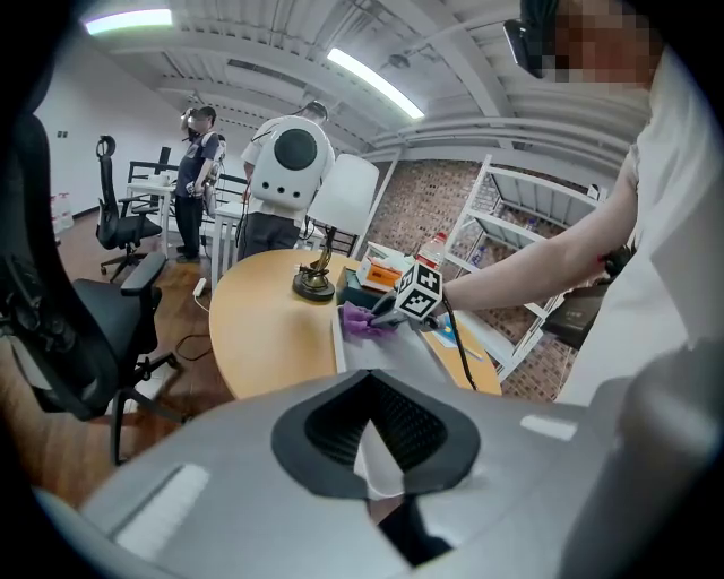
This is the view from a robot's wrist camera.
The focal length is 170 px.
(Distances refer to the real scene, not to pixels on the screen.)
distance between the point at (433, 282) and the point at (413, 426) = 0.257 meters.
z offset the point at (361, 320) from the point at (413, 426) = 0.351 meters.
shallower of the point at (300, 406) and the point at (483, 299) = The point at (300, 406).
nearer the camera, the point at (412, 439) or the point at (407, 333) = The point at (412, 439).
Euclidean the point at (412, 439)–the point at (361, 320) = 0.354 meters.
